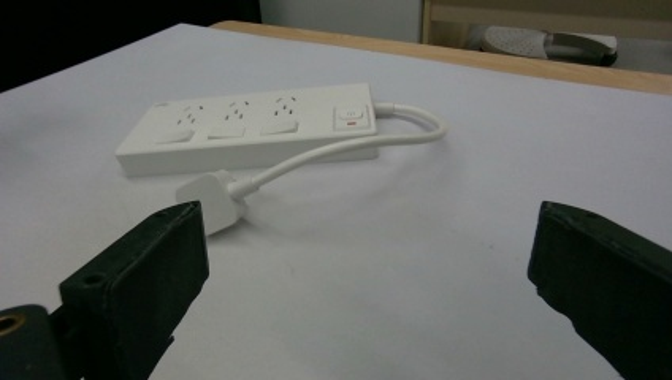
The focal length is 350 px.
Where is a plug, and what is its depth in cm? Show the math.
Position in the image: (206, 190)
Endpoints: (199, 176), (225, 227)
Apparent span = sqrt((225 - 199)^2 + (227 - 176)^2) = 57 px
Physical span ≈ 3.6 cm
Depth = focal length * physical span / apparent span = 350 * 3.6 / 57 = 22.1 cm
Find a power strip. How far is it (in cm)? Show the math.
Position in the image: (241, 130)
Endpoints: (123, 143), (375, 118)
Apparent span = sqrt((375 - 123)^2 + (143 - 118)^2) = 253 px
Physical span ≈ 21.1 cm
Depth = focal length * physical span / apparent span = 350 * 21.1 / 253 = 29.2 cm
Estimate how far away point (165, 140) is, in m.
0.28
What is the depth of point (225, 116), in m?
0.30
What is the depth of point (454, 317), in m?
0.17
